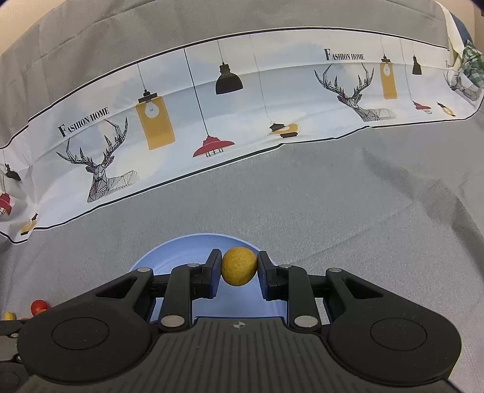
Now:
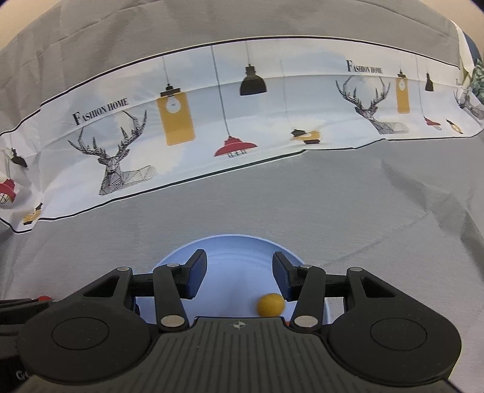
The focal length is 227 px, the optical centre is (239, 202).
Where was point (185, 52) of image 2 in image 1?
[159, 57]
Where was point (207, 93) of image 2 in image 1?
[183, 95]
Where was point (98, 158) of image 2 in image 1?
[86, 166]
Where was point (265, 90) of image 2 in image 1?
[241, 86]
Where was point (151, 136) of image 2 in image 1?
[133, 142]
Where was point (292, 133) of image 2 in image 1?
[271, 128]
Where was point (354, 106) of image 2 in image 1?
[337, 95]
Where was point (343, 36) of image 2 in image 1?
[319, 25]
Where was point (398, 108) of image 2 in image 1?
[384, 93]
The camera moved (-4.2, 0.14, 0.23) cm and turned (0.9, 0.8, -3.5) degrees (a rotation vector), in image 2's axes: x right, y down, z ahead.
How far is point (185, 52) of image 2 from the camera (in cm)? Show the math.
Match in image 1: (159, 57)
Lens distortion: too large to triangulate
Depth by eye ~ 36.3 cm
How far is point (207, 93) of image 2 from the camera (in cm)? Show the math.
Match in image 1: (183, 95)
Lens distortion: too large to triangulate
Depth by eye ~ 41.9 cm
